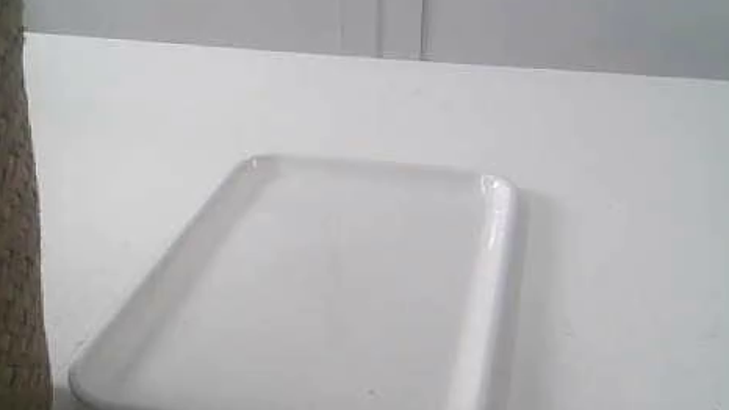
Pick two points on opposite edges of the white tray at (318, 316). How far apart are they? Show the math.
Real size ≈ 19.8 cm
Edges: (149, 275), (498, 330)
Apparent size = √((498 − 149)² + (330 − 275)²) = 353 px
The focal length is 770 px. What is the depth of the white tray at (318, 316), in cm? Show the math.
Distance = focal length × real size ÷ apparent size = 770 × 19.8 ÷ 353 = 43.2 cm
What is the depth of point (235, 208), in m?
0.502
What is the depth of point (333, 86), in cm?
64.4
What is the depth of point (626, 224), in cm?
45.3
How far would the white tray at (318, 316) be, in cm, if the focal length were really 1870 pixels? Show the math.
Distance = focal length × real size ÷ apparent size = 1870 × 19.8 ÷ 353 = 104.9 cm
